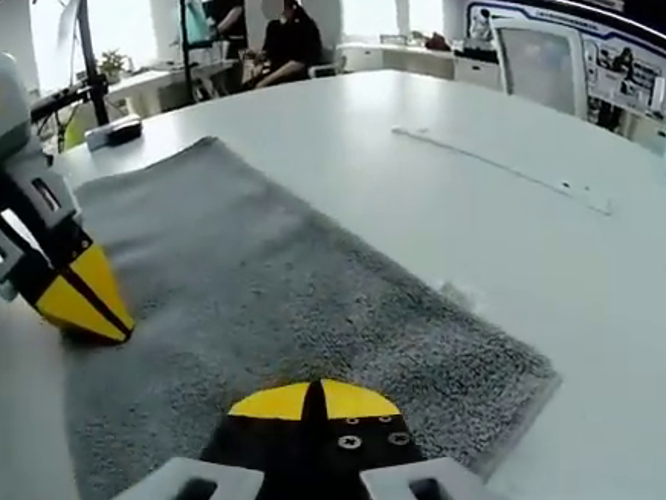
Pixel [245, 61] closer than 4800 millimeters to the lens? Yep
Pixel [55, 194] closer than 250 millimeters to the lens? Yep
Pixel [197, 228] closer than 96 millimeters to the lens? Nope
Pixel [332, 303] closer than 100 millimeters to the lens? Nope
